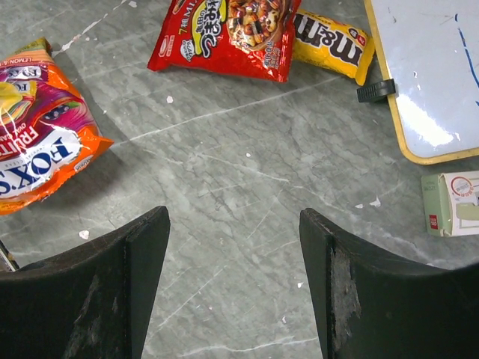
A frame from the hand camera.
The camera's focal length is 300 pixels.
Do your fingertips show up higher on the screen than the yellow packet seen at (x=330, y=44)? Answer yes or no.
No.

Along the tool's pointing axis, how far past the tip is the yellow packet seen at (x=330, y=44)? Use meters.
~0.176m.

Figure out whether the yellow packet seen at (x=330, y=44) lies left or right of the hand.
Right.

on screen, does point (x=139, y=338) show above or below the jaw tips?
Below.

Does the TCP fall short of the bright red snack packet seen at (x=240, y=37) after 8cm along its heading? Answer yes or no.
Yes.

